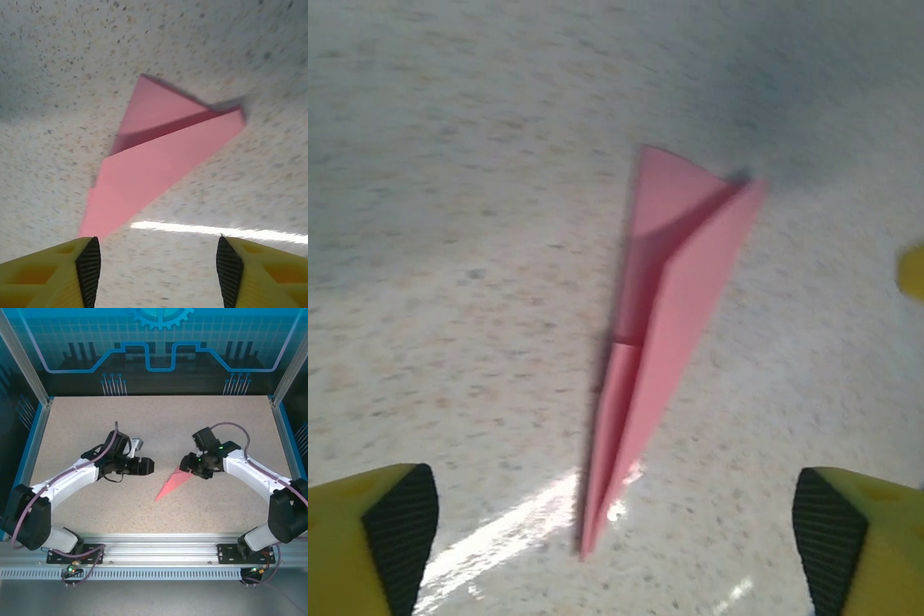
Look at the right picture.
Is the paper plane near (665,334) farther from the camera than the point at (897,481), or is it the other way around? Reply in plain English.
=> In terms of distance to the camera, between the paper plane near (665,334) and the point at (897,481) the larger belongs to the point at (897,481).
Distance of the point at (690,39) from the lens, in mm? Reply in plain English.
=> Relative to the camera, the point at (690,39) sits at a depth of 271 mm.
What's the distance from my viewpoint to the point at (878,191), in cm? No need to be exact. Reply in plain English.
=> The point at (878,191) sits 37 cm from the camera.
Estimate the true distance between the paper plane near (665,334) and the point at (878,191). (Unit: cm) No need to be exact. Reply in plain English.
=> The 3D distance between the paper plane near (665,334) and the point at (878,191) comes to 24 cm.
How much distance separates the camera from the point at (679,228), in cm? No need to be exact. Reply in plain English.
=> Relative to the camera, the point at (679,228) sits at a depth of 26 cm.
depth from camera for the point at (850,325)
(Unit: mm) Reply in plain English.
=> The distance between the lens and the point at (850,325) is 340 mm.
